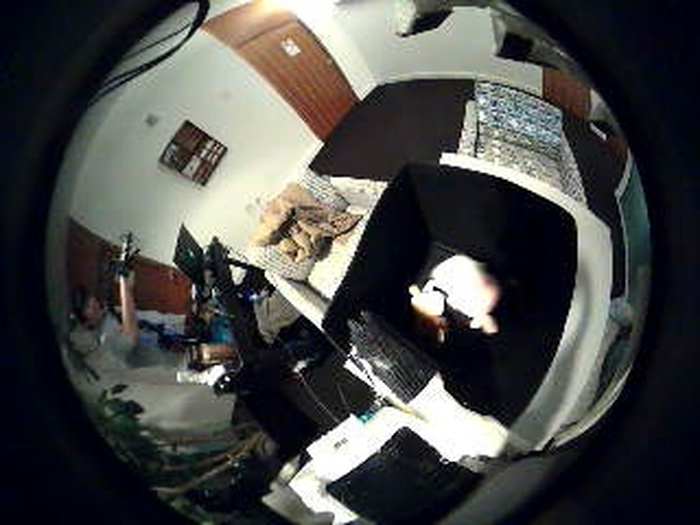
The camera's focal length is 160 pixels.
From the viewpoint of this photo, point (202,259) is 0.82m away.
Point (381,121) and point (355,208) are 1.97m apart.
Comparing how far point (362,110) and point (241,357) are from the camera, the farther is point (362,110).
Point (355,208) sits 1.04m from the camera.
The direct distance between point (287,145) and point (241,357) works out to 2.57m.
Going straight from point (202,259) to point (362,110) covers 3.24m.
